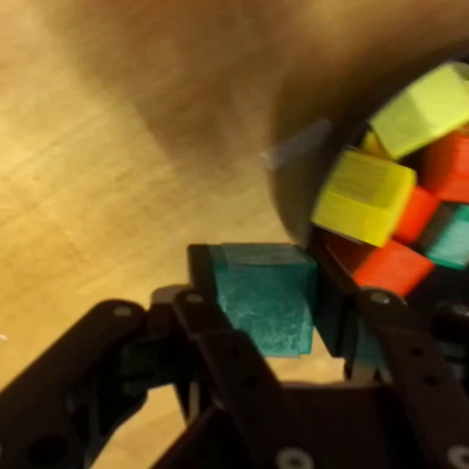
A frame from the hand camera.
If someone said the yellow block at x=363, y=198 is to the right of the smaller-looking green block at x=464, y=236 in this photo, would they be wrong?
yes
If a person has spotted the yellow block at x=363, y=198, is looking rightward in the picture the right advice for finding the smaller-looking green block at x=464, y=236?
yes
